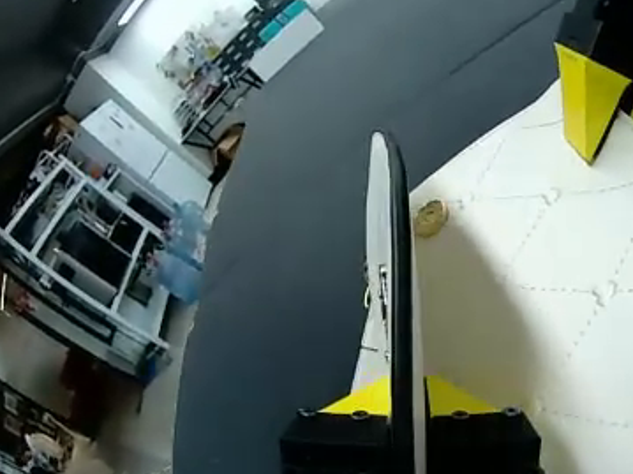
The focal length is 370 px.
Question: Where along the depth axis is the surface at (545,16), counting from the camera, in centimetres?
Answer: approximately 27.5 cm

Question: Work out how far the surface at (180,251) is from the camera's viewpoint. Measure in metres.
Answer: approximately 3.250 m

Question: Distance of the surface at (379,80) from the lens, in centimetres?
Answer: approximately 47.1 cm

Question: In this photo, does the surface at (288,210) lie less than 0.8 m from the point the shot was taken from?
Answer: yes

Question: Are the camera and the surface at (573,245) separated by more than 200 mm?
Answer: no

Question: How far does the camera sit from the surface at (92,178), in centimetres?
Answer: approximately 346.2 cm

